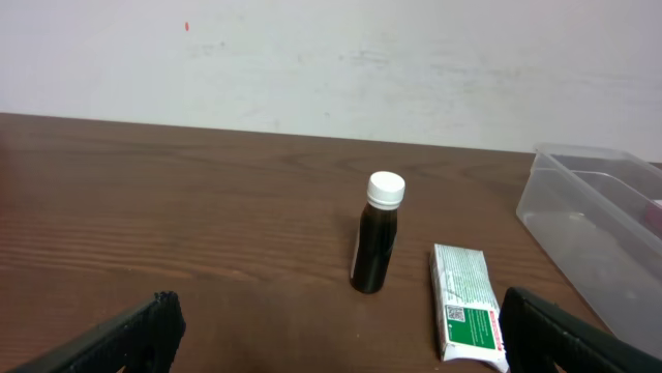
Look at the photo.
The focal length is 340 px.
Tell which is farther away: the container seen at (590, 208) or the white cap seen at (387, 182).
Answer:
The container, it's more distant.
Can the hand, opened 4 centimeters, get around the white cap seen at (387, 182)?
Answer:
Yep.
Looking at the bottle seen at (378, 227), how wide is it?
Answer:
I'd say 3.2 centimeters.
What's the distance to the bottle seen at (378, 227) from the camera position?
Answer:
It's about 28.1 centimeters away.
How far are the bottle seen at (378, 227) and the white cap seen at (387, 182) from each other?
Answer:
My estimate is 3.9 centimeters.
